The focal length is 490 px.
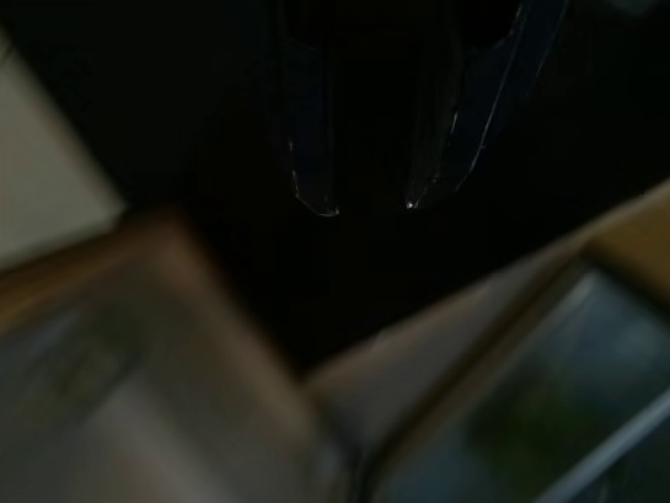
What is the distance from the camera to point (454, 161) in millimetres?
85

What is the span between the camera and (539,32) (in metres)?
0.064

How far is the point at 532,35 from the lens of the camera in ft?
0.211

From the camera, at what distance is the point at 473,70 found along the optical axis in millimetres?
68

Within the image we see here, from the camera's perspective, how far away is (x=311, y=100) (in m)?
0.072

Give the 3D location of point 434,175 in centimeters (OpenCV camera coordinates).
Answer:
(1.8, -1.4, 8.9)

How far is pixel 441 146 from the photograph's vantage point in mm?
82

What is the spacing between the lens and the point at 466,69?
6.8cm

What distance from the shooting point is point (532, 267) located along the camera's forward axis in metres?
0.650

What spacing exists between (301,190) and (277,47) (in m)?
0.028

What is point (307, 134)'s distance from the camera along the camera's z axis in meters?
0.077

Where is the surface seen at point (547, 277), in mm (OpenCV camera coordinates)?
(284, 35, 658)

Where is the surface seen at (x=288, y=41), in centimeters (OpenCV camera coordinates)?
(-0.6, -2.8, 6.6)

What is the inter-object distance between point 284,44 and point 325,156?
2.0 cm
